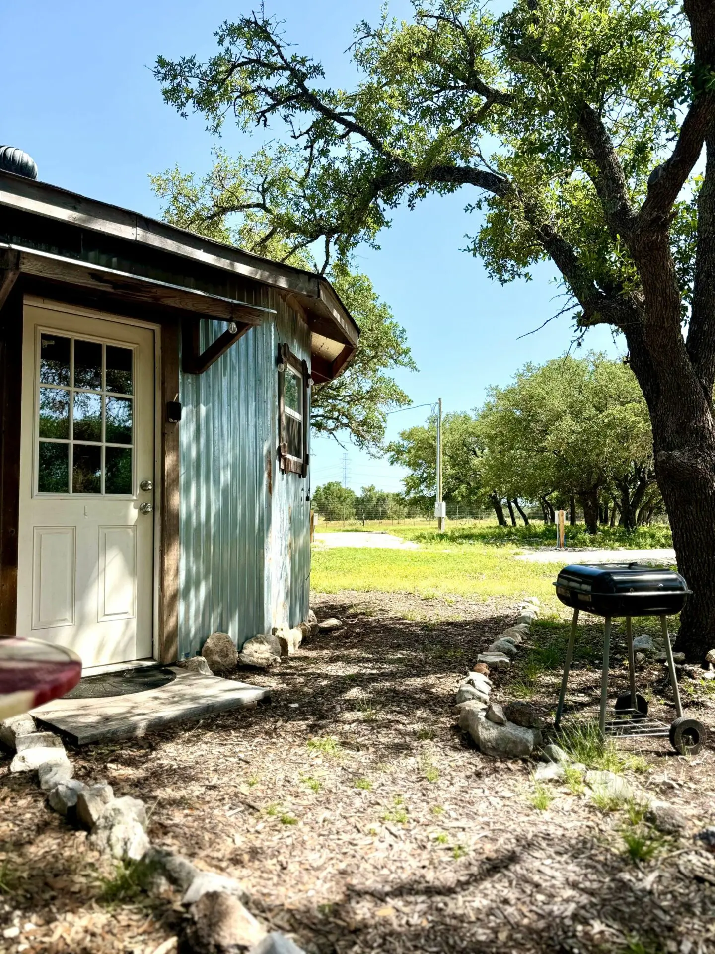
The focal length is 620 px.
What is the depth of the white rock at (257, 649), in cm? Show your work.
Opposite edges: (238, 653), (281, 653)
True size ≈ 33.0 cm
Size in pixels = 281 - 238 = 43 px
Distance from the camera = focal length · true size / size in pixels = 620 · 33.0 / 43 = 475.8 cm
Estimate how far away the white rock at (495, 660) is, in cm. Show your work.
Opposite edges: (477, 659), (510, 660)
True size ≈ 25.4 cm
Size in pixels = √((510 - 477)² + (660 - 659)²) = 33 px
Distance from the camera = focal length · true size / size in pixels = 620 · 25.4 / 33 = 477.2 cm
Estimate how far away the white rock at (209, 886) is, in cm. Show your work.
Opposite edges: (182, 898), (243, 890)
True size ≈ 17.5 cm
Size in pixels = √((243 - 182)² + (898 - 890)²) = 62 px
Distance from the camera = focal length · true size / size in pixels = 620 · 17.5 / 62 = 175.0 cm
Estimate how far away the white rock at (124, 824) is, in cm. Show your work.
Opposite edges: (122, 796), (122, 859)
True size ≈ 20.8 cm
Size in pixels = 859 - 796 = 63 px
Distance from the camera = focal length · true size / size in pixels = 620 · 20.8 / 63 = 204.7 cm
